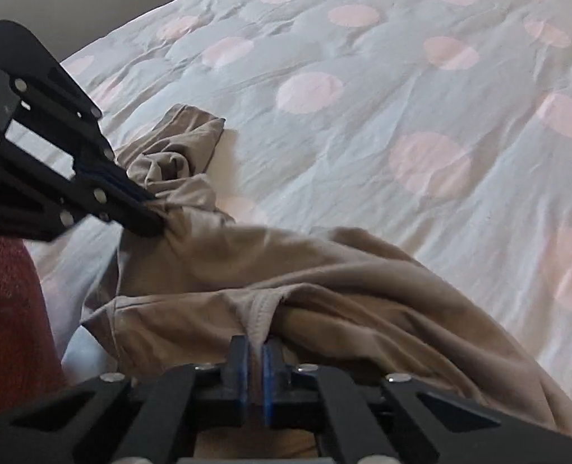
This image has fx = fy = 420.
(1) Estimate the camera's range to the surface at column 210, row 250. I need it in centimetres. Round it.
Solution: Close to 21 centimetres.
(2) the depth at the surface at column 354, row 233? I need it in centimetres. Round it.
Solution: It's about 23 centimetres away.
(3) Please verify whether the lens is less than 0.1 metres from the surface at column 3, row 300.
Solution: No
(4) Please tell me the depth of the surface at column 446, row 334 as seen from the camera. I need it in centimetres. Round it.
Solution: Depth: 18 centimetres.
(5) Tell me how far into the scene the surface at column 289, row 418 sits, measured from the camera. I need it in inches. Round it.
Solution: Maybe 4 inches.
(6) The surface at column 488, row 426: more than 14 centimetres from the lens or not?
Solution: No
